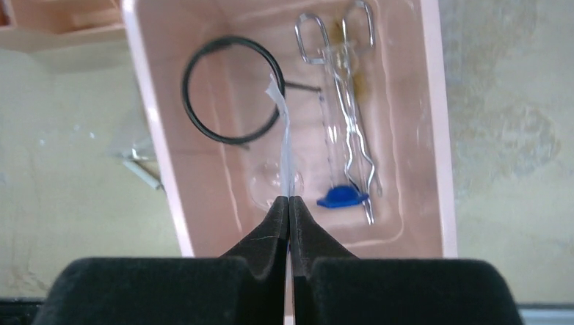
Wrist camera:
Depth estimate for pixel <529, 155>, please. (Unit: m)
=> 0.35 m
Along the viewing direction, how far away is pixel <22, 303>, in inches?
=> 18 in
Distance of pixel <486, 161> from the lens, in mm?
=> 357 mm
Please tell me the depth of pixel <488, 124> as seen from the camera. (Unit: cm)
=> 35 cm
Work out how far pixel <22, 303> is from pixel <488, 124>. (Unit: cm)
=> 67 cm
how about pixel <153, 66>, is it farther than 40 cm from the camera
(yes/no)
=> No
